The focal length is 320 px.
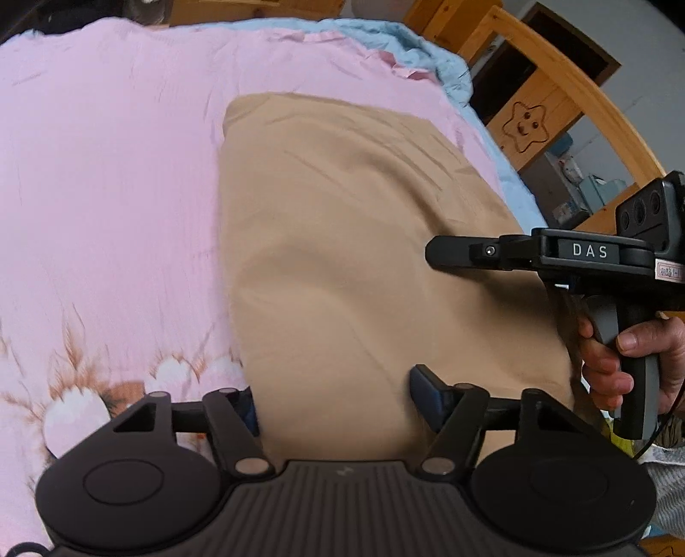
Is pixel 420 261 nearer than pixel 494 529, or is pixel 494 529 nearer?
pixel 494 529

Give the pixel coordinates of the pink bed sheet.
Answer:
[107,193]

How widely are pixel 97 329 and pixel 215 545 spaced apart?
0.165m

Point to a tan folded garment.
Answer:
(351, 266)

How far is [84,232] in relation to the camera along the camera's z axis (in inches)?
6.20

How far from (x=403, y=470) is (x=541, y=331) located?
182mm

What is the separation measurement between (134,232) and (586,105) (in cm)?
60.0

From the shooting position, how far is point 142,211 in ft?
0.602

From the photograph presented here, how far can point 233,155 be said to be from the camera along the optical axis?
0.193 meters

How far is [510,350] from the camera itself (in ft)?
0.606

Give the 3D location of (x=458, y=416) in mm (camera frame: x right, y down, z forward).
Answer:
(31, 34, 81)

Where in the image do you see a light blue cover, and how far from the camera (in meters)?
(428, 52), 0.450 meters

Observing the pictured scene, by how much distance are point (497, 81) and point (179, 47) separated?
270.2 centimetres

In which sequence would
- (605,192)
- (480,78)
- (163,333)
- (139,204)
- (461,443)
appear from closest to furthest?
(461,443) → (163,333) → (139,204) → (605,192) → (480,78)

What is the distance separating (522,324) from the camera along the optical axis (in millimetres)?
191

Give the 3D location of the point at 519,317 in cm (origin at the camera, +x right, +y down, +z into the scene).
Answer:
(11.7, 1.6, 19.1)

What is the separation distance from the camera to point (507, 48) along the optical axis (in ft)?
5.550

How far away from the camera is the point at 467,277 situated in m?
0.195

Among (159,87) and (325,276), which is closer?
(325,276)

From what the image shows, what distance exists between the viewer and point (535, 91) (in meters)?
0.399
